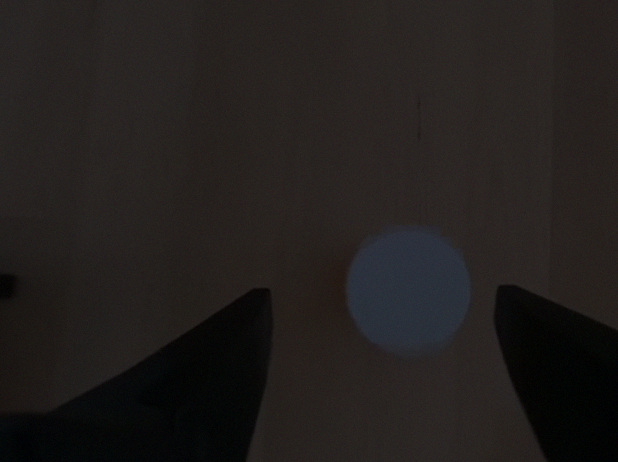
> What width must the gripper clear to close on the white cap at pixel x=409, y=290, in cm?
approximately 4.5 cm
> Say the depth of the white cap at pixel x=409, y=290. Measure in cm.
approximately 17.0 cm
